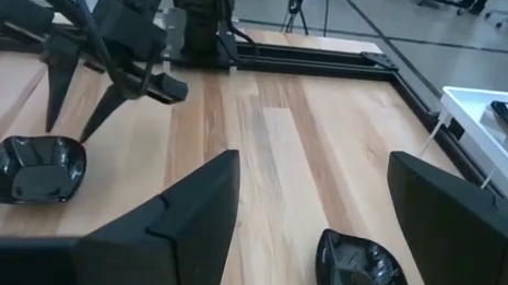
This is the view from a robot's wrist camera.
Relative to the jaws and in their own frame, the glossy black plate near <34, 168> is 25.2 cm left, 12.5 cm down and 20.6 cm forward.
